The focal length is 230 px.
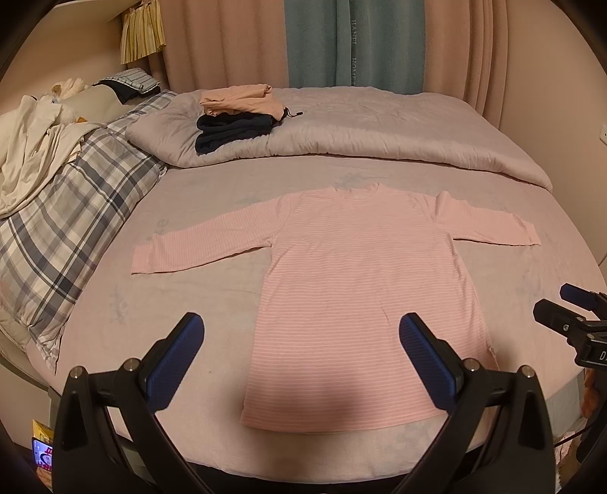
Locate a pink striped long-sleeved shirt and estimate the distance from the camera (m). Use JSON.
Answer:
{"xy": [360, 289], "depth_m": 0.423}

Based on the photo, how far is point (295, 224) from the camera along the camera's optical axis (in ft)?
1.781

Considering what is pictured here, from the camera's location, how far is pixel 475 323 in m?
0.347

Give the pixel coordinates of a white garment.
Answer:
(34, 152)

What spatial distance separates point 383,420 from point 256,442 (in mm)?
190

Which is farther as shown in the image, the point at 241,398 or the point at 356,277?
the point at 356,277

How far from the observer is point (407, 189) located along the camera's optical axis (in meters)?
0.622

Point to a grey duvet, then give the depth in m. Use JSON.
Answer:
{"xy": [379, 129], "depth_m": 0.752}

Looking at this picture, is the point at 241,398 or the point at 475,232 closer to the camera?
the point at 241,398

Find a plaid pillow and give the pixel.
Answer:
(68, 213)

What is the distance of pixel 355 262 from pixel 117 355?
1.767ft

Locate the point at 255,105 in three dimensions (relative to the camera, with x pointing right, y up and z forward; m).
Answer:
(-0.170, 0.495, 0.679)

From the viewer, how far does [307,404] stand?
0.295 metres

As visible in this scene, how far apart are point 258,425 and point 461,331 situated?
1.240 feet

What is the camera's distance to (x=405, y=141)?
26.92 inches

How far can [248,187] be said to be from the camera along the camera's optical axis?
2.158 feet

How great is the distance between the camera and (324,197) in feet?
1.977

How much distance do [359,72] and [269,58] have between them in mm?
533

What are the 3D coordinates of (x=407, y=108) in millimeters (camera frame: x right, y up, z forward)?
(517, 727, 957)

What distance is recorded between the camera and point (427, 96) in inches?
42.19

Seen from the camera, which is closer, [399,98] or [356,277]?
[356,277]
